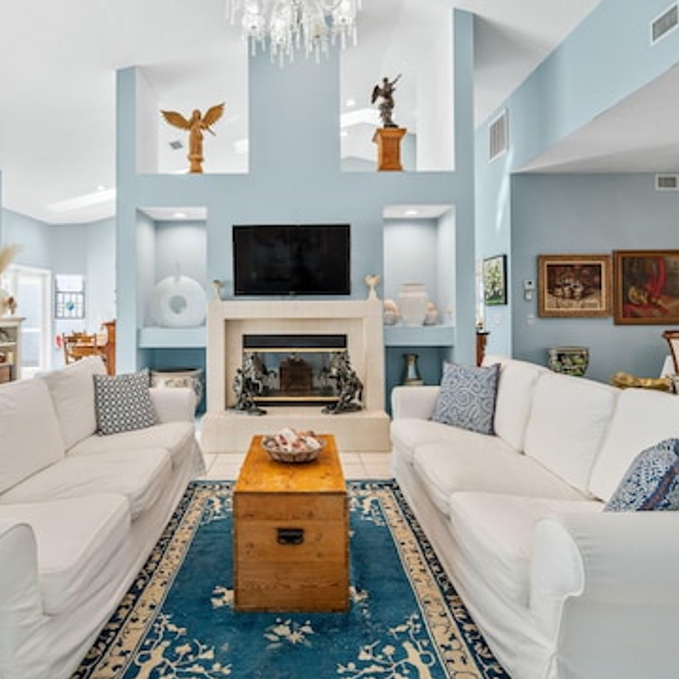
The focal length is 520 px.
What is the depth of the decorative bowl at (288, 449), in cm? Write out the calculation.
Edge pixels: (262, 447), (322, 445)
Physical size ~ 28.6 cm
Size in pixels = sqrt((322 - 262)**2 + (447 - 445)**2) = 60 px
Distance from the camera = focal length * physical size / size in pixels = 520 * 28.6 / 60 = 247.9 cm
